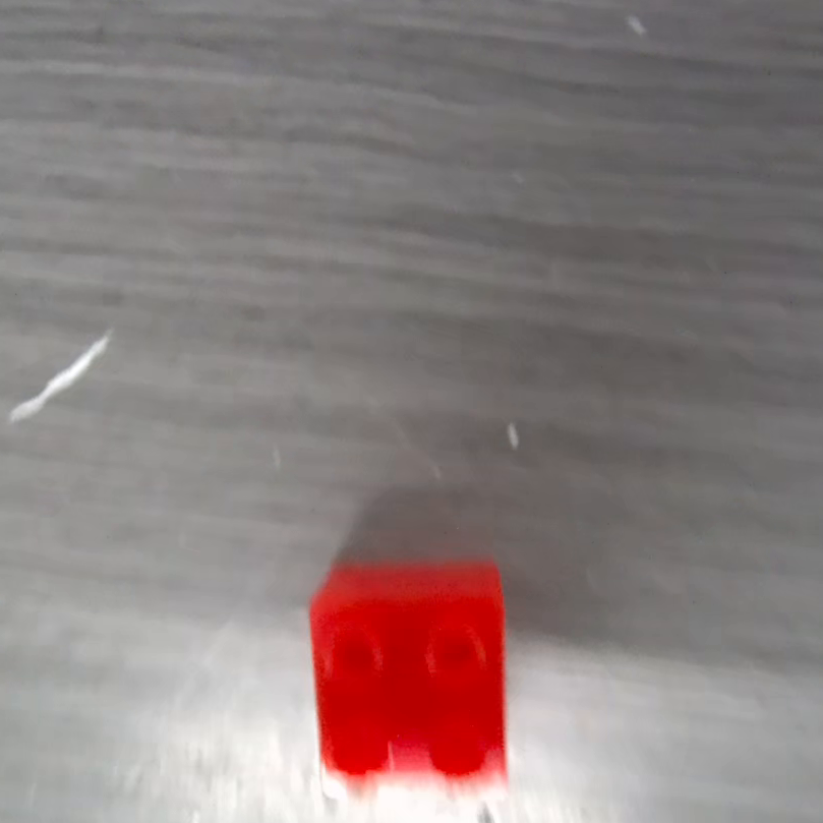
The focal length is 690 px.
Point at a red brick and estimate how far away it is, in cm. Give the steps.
Pixel: (408, 672)
Edges: (314, 676), (506, 675)
Apparent size = √((506 - 314)² + (676 - 675)²) = 192 px
Real size ≈ 3.2 cm
Distance from the camera = focal length · real size / apparent size = 690 · 3.2 / 192 = 11.5 cm
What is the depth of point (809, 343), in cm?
11.7
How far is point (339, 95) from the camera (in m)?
0.116
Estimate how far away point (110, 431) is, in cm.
13.0
